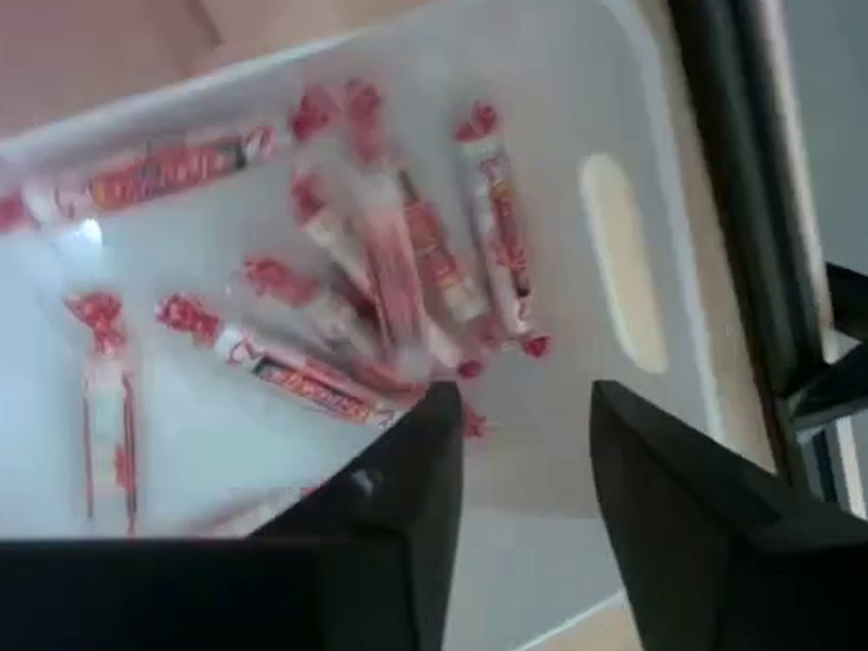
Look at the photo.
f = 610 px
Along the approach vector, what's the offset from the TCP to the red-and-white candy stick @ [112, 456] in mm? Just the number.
48
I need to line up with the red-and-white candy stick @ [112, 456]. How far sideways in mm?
left 114
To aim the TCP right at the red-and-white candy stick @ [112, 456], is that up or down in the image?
down
